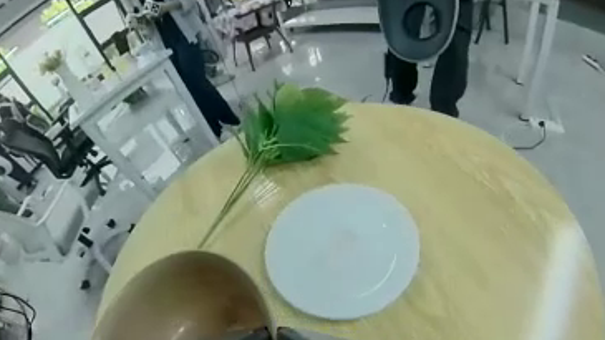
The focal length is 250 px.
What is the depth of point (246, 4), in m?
2.204
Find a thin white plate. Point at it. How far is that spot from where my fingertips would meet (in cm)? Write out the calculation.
Where the fingertips would meet: at (259, 325), depth ≈ 10.7 cm
Thin white plate: at (345, 244), depth ≈ 23.6 cm
Forward = object depth − fingertip depth = 23.6 − 10.7 = 12.9 cm
Right of the fingertips ≈ 7.5 cm
Down from the fingertips ≈ -1.7 cm
Total distance = √(forward² + right² + down²) = √(12.9² + 7.5² + (-1.7)²) = 15.0 cm
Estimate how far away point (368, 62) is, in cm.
194.1
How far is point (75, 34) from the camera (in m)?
3.383
